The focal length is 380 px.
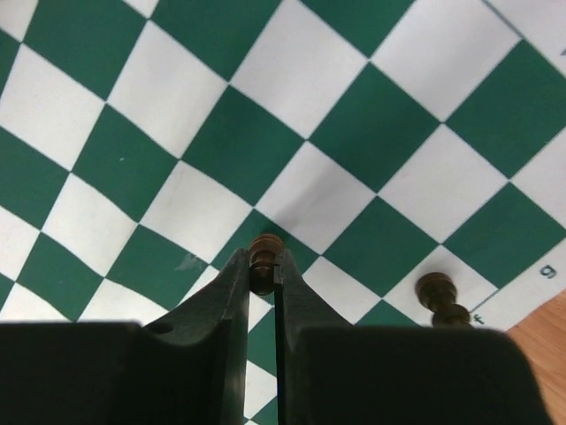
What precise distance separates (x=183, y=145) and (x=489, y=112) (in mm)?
119

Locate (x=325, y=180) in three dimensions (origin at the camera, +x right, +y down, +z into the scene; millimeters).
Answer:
(17, -13, 157)

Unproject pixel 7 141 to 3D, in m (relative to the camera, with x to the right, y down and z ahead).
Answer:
(-0.119, -0.031, 0.161)

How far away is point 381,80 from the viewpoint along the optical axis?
0.140m

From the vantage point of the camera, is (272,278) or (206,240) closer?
(272,278)

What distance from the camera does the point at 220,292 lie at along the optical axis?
3.81 inches

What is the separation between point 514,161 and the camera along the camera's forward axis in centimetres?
14.9

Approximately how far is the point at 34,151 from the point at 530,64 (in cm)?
19.9

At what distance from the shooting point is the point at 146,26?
13.8 centimetres

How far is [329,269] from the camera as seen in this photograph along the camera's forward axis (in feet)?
0.573

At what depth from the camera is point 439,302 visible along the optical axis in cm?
16.1

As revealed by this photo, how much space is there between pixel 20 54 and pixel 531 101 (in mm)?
195

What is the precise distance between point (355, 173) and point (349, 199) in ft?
0.039

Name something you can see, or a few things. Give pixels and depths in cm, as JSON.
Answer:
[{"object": "board", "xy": [262, 142], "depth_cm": 15.3}]

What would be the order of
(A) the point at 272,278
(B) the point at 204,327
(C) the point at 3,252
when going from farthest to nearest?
(C) the point at 3,252, (A) the point at 272,278, (B) the point at 204,327

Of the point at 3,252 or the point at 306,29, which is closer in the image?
the point at 306,29

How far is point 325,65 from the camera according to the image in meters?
0.140

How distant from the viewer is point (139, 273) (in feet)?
0.601
